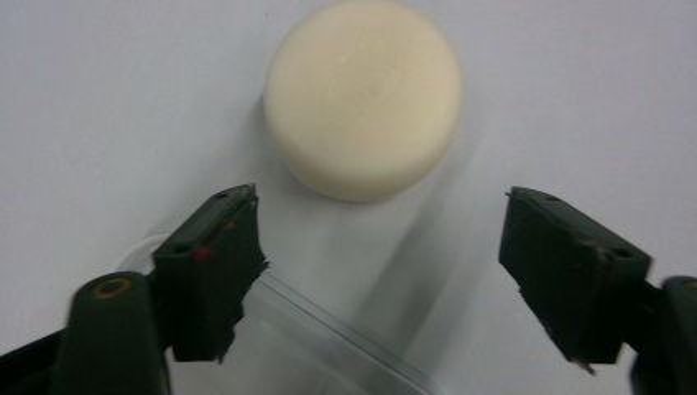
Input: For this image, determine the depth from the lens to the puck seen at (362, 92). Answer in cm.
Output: 11.0 cm from the camera.
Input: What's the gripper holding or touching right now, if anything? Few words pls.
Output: Nothing gripped between the fingers
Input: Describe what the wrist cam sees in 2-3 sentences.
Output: A round, cream-colored object with a smooth, flattish top sits on a plain white surface. Two dark gripper fingers come in from the left and right with open space between them. Part of a clear plastic item with a straight edge shows at the bottom.
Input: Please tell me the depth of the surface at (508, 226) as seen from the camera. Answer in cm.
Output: It's about 9.5 cm away.
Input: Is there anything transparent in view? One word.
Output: Yes
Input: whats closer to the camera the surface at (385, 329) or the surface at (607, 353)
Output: The surface at (607, 353) is nearer.
